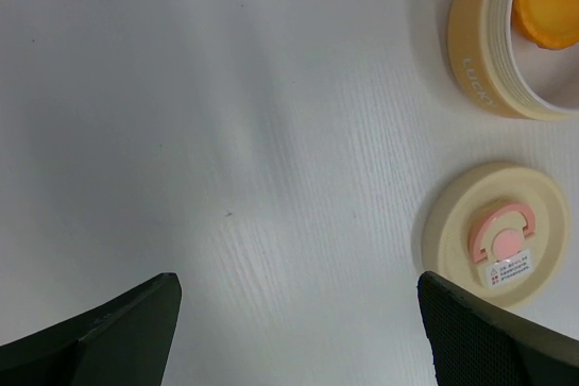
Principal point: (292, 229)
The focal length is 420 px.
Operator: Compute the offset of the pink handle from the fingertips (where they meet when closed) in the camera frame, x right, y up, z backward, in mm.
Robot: (135, 1, -150)
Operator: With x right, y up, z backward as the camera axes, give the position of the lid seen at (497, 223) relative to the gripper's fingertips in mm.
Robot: (146, 23, -147)
